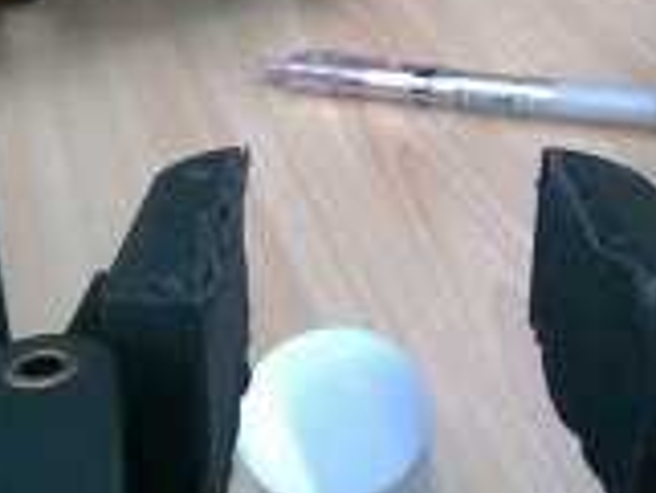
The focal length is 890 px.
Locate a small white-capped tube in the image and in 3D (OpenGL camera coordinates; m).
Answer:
[348,490], at (0.003, -0.031, -0.116)

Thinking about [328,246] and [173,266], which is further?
[328,246]

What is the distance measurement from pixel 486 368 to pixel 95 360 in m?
0.165

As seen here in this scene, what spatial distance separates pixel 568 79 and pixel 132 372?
0.220 metres

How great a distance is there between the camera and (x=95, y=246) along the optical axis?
0.266 m

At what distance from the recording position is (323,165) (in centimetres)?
27.2

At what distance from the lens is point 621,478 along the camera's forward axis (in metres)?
0.082

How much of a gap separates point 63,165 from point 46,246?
3.3 cm

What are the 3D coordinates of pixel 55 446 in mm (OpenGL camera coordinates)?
(-19, -14, -62)

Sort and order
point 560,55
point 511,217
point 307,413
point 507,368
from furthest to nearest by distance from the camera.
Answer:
point 560,55 > point 511,217 > point 507,368 > point 307,413

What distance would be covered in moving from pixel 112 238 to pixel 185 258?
19.4 centimetres

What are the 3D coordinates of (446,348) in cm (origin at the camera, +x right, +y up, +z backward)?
(3.0, -2.5, -22.9)

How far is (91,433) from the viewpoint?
63 mm

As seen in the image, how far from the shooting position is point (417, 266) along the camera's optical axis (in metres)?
0.245

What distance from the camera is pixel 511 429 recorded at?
0.700 feet

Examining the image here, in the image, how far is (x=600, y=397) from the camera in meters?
0.085

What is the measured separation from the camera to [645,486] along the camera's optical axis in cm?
7.9

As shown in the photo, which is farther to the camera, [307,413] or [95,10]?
[95,10]
